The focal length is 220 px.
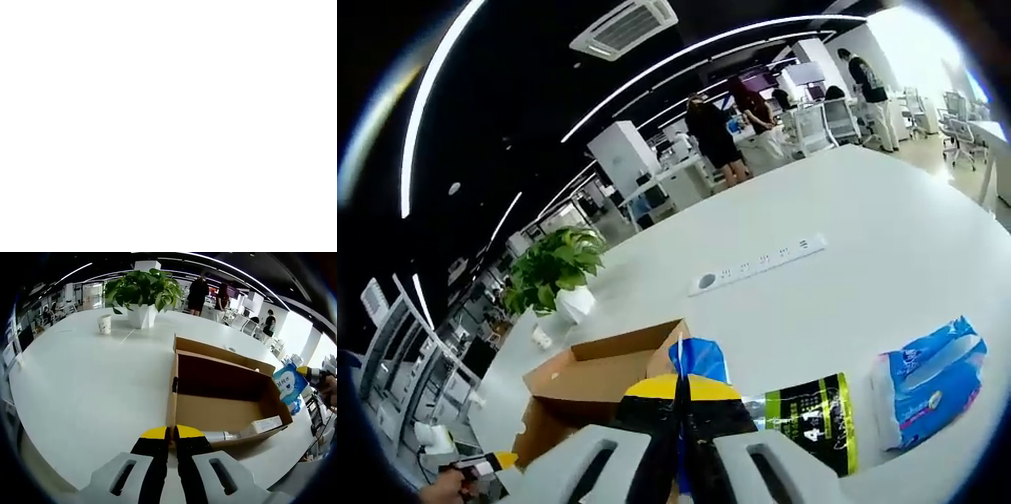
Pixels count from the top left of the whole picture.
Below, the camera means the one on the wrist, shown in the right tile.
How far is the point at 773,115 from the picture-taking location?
2.266 m

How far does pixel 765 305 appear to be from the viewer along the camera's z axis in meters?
0.334

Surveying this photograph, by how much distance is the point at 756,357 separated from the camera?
272 mm

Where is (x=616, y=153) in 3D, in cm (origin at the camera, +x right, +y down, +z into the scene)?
(-167.3, -296.3, 489.9)

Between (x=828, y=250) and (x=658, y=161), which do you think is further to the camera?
(x=658, y=161)

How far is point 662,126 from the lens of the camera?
5.507 metres

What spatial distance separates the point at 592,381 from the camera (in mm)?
301

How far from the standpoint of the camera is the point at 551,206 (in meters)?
5.361

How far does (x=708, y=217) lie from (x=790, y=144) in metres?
2.314

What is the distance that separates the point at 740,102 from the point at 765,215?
243.4 cm

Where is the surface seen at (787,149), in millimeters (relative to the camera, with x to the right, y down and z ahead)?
(1299, -1499, 2232)

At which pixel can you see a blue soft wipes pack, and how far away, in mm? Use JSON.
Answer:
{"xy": [699, 362], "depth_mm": 119}

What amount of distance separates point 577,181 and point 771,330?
21.966ft

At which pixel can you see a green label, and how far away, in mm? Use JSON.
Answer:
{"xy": [805, 409], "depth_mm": 177}

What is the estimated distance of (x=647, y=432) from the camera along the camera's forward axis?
0.061 meters

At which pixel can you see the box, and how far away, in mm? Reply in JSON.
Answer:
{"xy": [600, 373], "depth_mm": 332}

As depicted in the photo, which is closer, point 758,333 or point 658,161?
point 758,333

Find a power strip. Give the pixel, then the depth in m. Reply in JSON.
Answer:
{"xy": [758, 263], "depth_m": 0.424}

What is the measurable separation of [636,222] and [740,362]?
3.808m

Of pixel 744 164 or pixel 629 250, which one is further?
pixel 744 164

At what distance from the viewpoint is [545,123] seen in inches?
101.04
